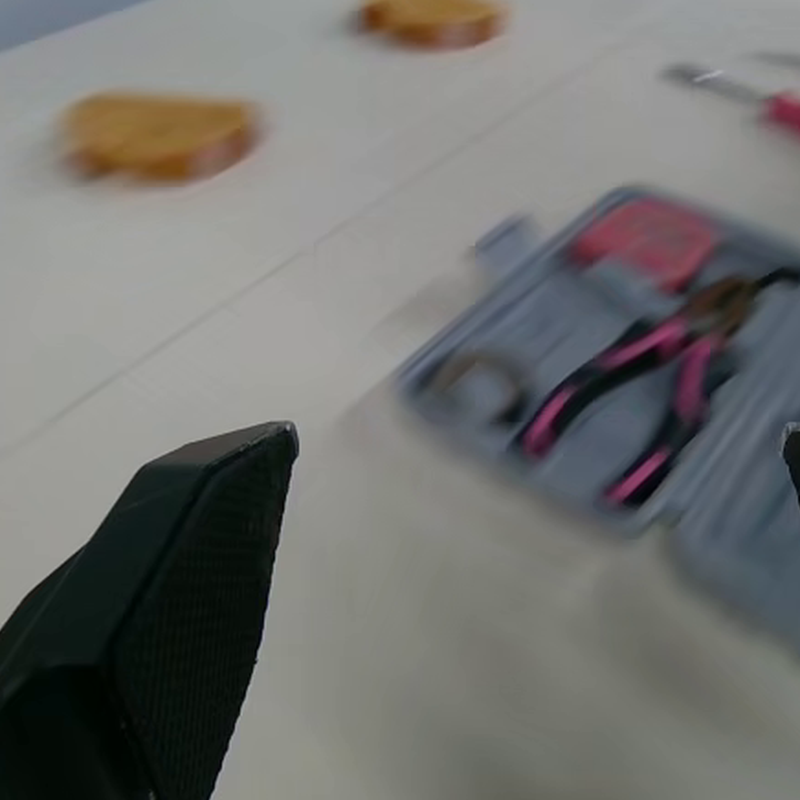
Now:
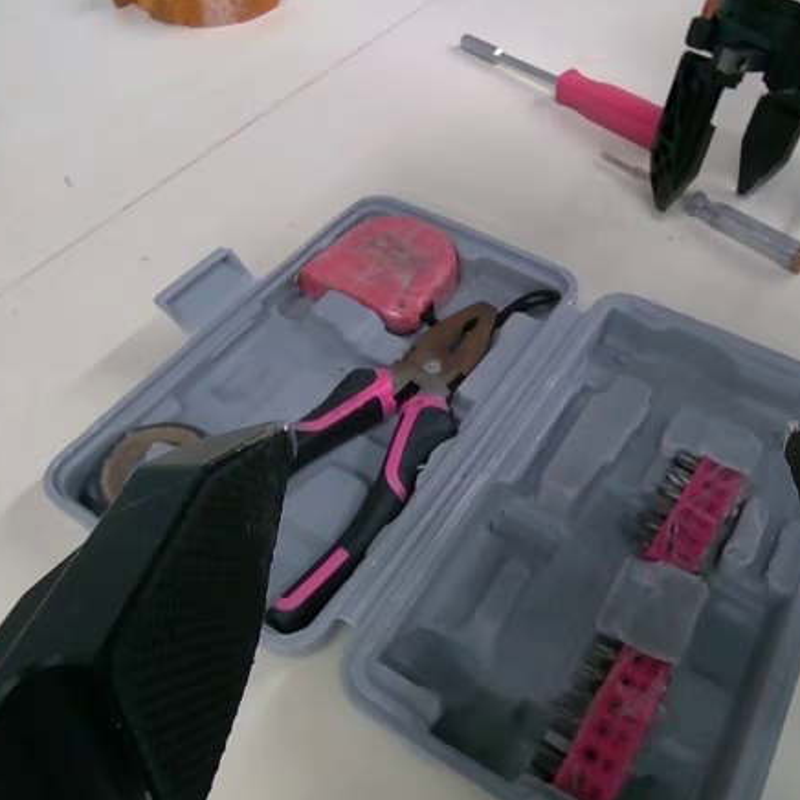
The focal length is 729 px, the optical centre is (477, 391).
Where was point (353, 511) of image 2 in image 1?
[657, 427]
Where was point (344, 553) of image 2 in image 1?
[661, 456]
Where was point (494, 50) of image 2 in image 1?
[708, 73]
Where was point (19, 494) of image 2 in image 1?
[361, 399]
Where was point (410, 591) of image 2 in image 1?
[726, 490]
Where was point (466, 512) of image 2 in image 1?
[763, 434]
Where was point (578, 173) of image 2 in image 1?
[798, 178]
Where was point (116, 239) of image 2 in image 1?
[399, 211]
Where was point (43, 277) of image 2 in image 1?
[343, 237]
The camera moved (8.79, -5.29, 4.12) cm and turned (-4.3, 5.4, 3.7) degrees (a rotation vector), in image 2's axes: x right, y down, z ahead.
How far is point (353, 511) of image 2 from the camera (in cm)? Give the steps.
Same point in image 1: (657, 427)
Lens distortion: small
Corrected for the turn = (657, 427) rotated by (4.3, -5.4, -3.7) degrees = (586, 363)
Disparity in x = 586 - 353 = 233 px
Pixels from centre = 586 - 477 = 109 px
Depth = (focal length × move right - pixels from centre × move ahead) / disparity = (729 × 8.79 - 109 × 4.12) / 233 = (6407.91 - 449.08) / 233 = 5958.83 / 233 = 25.6 cm
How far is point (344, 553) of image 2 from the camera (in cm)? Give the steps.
Same point in image 1: (661, 456)
Lens distortion: small
Corrected for the turn = (661, 456) rotated by (4.3, -5.4, -3.7) degrees = (591, 391)
Disparity in x = 591 - 344 = 247 px
Pixels from centre = 591 - 477 = 114 px
Depth = (focal length × move right - pixels from centre × move ahead) / disparity = (729 × 8.79 - 114 × 4.12) / 247 = (6407.91 - 469.68) / 247 = 5938.23 / 247 = 24.0 cm
